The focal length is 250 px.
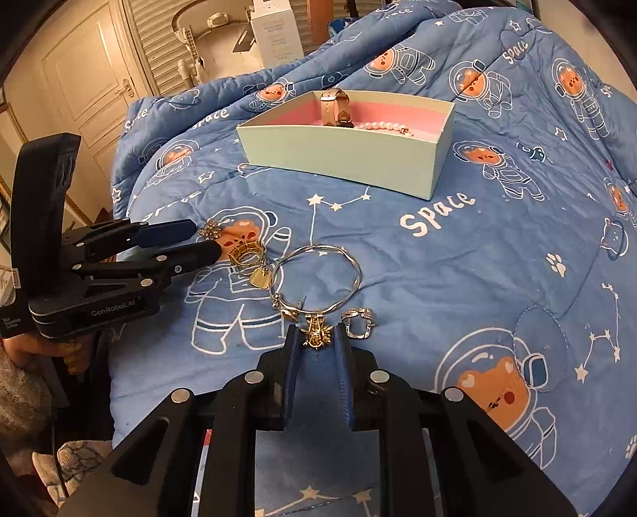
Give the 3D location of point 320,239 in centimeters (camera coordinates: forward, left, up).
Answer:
(16.1, -0.1, 1.9)

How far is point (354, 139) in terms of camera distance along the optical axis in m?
0.164

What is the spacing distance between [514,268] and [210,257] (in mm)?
206

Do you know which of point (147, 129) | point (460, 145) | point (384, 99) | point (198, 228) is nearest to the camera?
point (198, 228)

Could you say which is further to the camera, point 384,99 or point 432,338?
point 384,99

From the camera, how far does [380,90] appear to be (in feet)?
1.011

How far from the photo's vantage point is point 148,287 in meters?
0.101

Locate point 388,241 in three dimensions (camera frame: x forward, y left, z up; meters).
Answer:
(0.151, -0.045, 0.017)

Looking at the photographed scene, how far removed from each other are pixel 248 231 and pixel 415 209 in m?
0.125

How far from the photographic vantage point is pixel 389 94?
0.234 m

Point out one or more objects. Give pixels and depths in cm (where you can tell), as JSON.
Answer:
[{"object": "silver ring", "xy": [358, 324]}, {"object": "gold charm", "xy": [317, 336], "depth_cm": 11.9}]

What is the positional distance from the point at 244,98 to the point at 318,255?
0.361 metres

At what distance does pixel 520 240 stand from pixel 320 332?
15.6 cm

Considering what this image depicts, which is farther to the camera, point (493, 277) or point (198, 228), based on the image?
point (198, 228)

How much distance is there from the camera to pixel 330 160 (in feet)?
0.630

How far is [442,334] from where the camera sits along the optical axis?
110 mm

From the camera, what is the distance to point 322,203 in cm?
18.3

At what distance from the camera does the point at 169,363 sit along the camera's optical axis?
113mm
